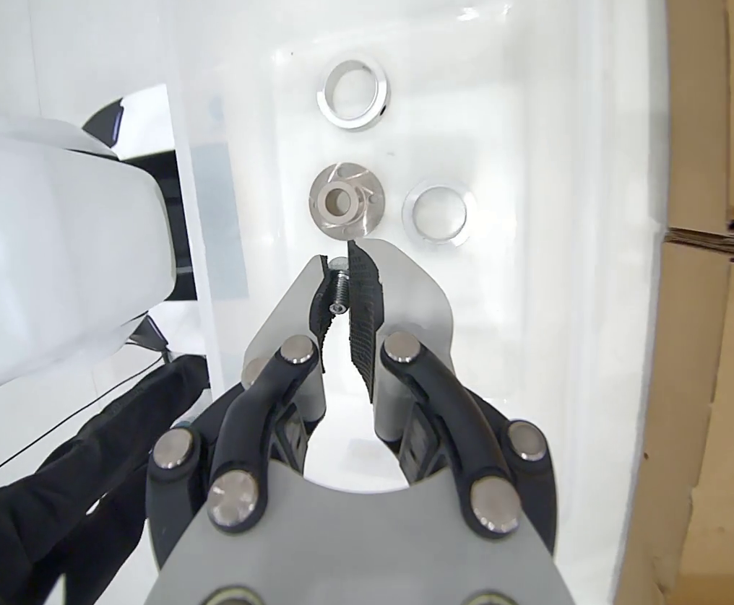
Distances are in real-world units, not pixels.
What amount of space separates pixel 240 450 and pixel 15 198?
29.0cm

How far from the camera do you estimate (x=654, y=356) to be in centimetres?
22.0

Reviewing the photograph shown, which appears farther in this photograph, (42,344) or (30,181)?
(42,344)

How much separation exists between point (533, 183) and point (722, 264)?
106 mm

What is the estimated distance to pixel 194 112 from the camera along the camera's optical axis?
10.27 inches

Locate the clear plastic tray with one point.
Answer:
(235, 40)

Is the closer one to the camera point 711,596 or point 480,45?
point 480,45

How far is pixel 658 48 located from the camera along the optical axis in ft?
0.568

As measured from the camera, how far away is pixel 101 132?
70.2cm

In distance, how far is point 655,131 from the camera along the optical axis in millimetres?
187

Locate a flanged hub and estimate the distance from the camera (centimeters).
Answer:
(346,205), 23.8 centimeters

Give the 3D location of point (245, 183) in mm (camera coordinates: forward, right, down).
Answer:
(267, -99, -93)

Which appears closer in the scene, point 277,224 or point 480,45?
point 480,45

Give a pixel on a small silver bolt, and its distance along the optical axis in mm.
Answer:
(339, 293), 124 mm

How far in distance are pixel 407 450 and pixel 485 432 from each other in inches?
1.12

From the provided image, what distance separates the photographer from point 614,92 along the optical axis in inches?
7.36

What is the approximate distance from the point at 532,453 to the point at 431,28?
0.800 ft

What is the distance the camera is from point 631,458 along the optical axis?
0.249 m

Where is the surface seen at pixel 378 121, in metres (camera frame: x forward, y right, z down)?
(0.227, 0.006, -0.124)

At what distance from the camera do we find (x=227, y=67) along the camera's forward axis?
0.243 meters
